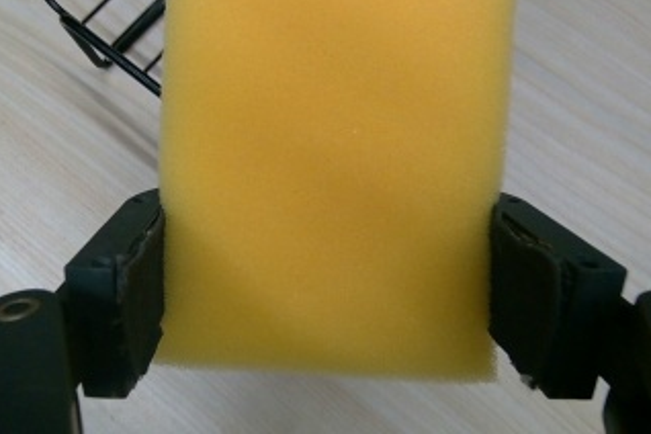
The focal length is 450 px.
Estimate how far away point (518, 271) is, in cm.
7.9
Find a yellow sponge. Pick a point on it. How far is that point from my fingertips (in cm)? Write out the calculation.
Where the fingertips would meet: at (316, 222), depth ≈ 11.2 cm
Yellow sponge: at (338, 41), depth ≈ 8.7 cm
Forward = object depth − fingertip depth = 8.7 − 11.2 = -2.5 cm
Right of the fingertips ≈ 0.2 cm
Down from the fingertips ≈ -3.7 cm
Straight-line distance = √(forward² + right² + down²) = √((-2.5)² + 0.2² + (-3.7)²) = 4.5 cm
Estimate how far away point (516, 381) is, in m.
0.180
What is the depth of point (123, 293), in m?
0.069
